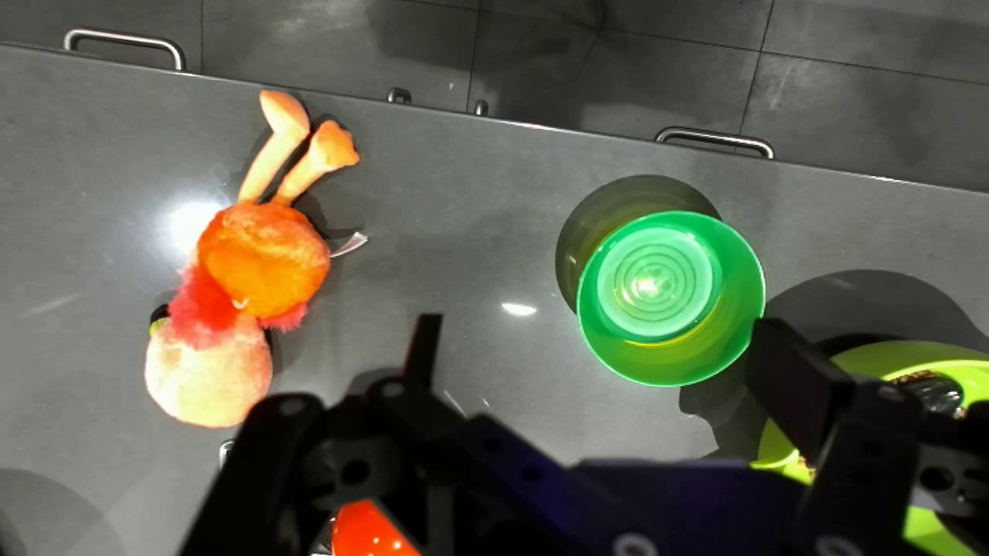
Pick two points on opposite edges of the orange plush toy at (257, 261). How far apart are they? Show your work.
True span ≈ 22.6 cm
Edges: (184, 420), (321, 124)
Span in the image = √((321 − 184)² + (420 − 124)²) = 326 px
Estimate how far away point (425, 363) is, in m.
0.127
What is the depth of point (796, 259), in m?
0.407
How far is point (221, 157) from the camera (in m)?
0.410
